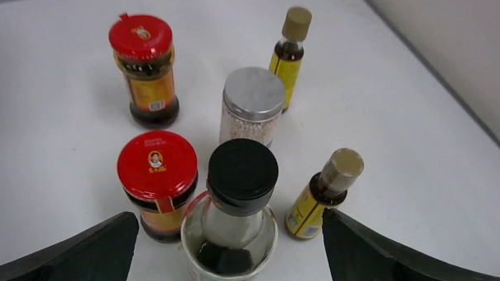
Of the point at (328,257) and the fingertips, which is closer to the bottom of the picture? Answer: The point at (328,257).
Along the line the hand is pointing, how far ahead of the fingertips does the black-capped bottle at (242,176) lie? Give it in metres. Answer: 0.009 metres.
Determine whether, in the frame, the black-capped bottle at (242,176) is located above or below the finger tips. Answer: Above.
